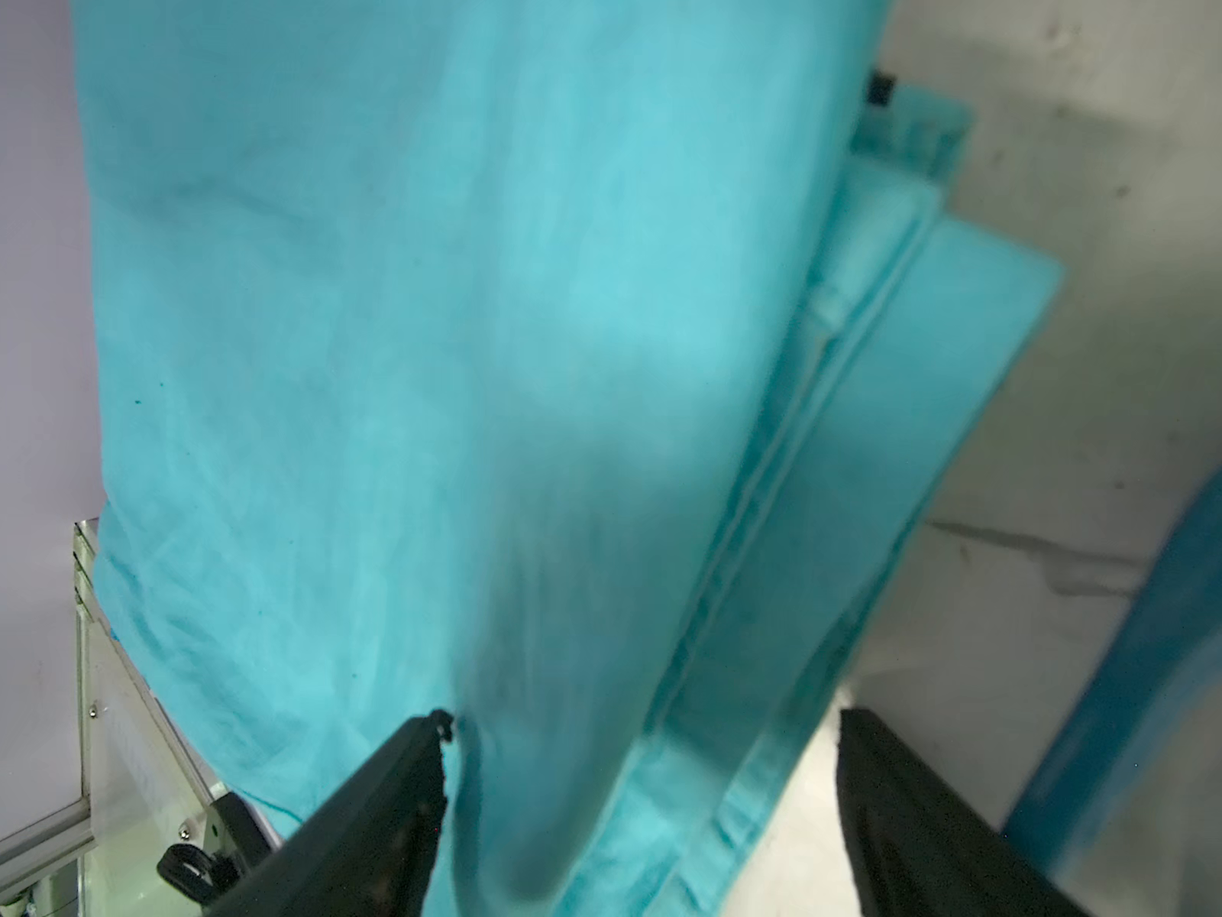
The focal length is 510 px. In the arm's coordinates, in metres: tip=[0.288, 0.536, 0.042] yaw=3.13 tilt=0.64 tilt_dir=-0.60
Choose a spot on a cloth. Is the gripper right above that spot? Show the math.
Cloth: pixel (385, 444)
Where the gripper would land: (637, 746)
Offset right in the picture ≈ -0.056 m
Offset up in the picture ≈ 0.049 m
Picture right, in the arm's axes = (cos(yaw), sin(yaw)) = (cos(3.13), sin(3.13)) = (-1.000, 0.012)
Picture up, in the arm's axes = (-sin(yaw), cos(yaw)) = (-0.012, -1.000)
Move = offset right * picture right + offset up * picture up = -0.056 * (-1.000, 0.012) + 0.049 * (-0.012, -1.000) = (0.055, -0.050) m
Goal = tip + move = (0.288, 0.536) + (0.055, -0.050) = (0.343, 0.486) m
Distance to move = sqrt(0.055^2 + (-0.050)^2) = 0.074 m
Lined up (within 0.02 m)? 0.074 >= 0.02, so no
